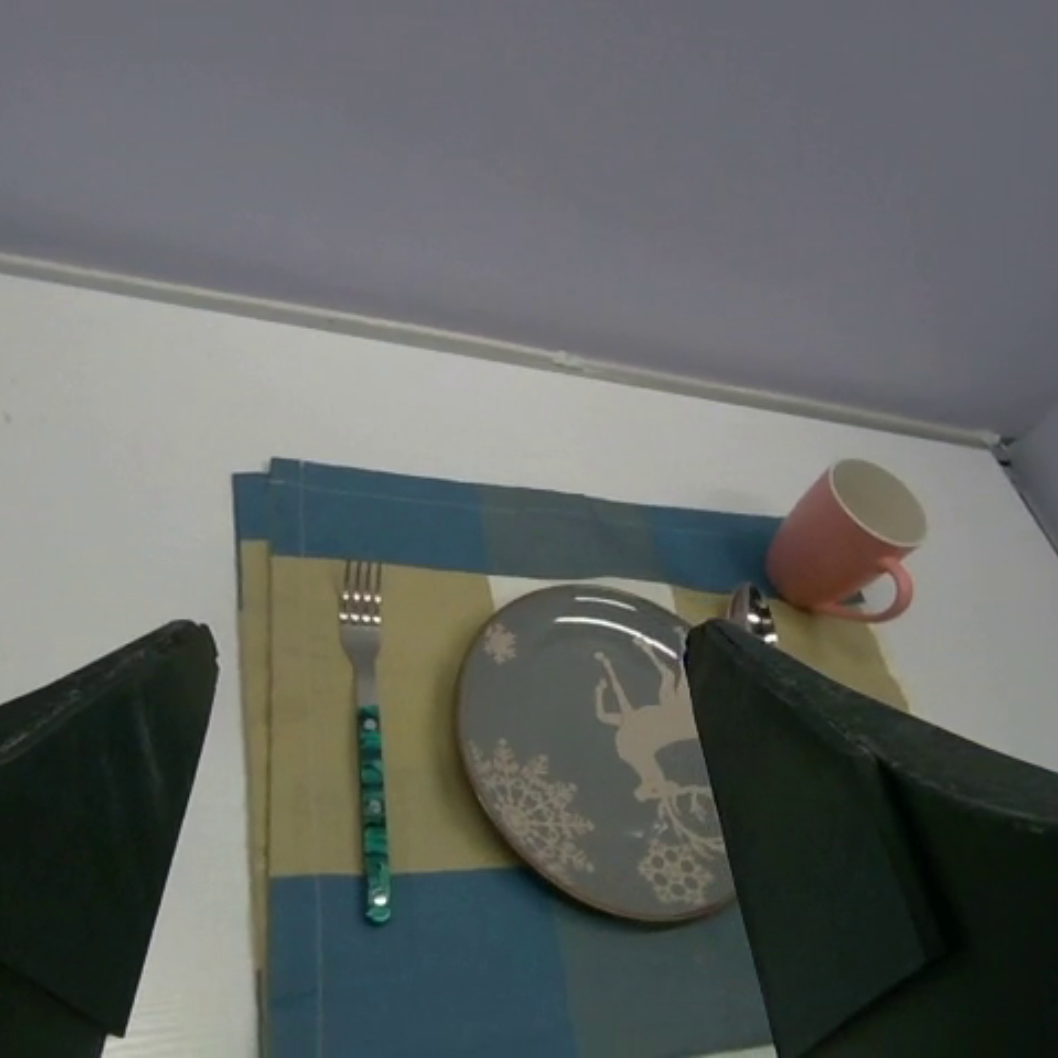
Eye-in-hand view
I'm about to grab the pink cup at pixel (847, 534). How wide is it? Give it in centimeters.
8.9 cm wide.
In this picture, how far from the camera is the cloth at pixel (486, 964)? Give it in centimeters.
Roughly 41.7 cm from the viewpoint.
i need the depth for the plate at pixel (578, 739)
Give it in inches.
Maybe 20.1 in.
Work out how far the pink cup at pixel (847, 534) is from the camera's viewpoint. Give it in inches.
Around 23.8 in.
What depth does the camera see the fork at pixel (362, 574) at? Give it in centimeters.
Close to 54.2 cm.
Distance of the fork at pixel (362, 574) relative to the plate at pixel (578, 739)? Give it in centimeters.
They're about 16.7 cm apart.
